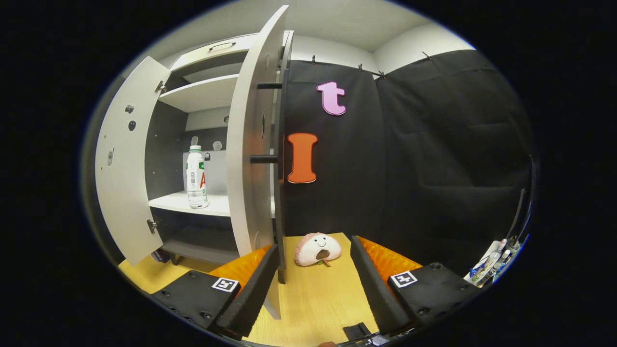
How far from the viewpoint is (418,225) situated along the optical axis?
2.252 ft

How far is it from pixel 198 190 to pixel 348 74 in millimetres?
1227

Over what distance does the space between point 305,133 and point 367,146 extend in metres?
0.397

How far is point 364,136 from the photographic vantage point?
0.907m

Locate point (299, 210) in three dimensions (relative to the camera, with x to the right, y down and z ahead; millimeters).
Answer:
(-57, 226, 890)

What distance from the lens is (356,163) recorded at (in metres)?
0.908

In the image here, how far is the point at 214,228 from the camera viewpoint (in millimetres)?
606

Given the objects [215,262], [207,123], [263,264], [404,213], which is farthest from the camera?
[404,213]

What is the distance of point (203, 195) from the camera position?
14.75 inches

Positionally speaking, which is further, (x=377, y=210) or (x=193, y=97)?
(x=377, y=210)

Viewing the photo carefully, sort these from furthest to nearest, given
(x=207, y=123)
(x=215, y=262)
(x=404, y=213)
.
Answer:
1. (x=404, y=213)
2. (x=207, y=123)
3. (x=215, y=262)

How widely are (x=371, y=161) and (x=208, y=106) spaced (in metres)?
0.961

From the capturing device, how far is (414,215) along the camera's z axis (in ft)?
2.370

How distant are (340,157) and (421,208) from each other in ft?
1.961

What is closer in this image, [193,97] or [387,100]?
[193,97]

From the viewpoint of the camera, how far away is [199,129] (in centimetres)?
56.8

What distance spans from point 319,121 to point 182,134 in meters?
0.770

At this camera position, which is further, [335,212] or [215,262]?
[335,212]

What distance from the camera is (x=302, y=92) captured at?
2.730 feet

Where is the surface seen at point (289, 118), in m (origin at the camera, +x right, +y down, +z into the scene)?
(-0.113, -0.389, 0.834)

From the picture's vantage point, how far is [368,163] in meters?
0.914

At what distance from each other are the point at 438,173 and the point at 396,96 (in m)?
0.673

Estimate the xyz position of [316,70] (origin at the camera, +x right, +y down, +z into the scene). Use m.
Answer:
(0.050, -0.848, 0.838)
